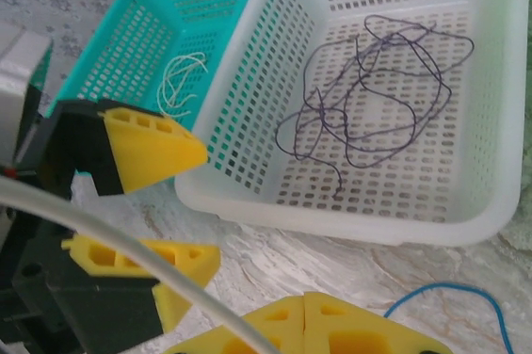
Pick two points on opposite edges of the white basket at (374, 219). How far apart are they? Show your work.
Real span ≈ 26.3 cm
Edge pixels: (211, 85), (524, 98)
Span in the image = √((524 − 211)² + (98 − 85)²) = 313 px
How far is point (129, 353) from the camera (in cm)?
38.3
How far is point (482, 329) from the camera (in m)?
0.273
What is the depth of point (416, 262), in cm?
31.3
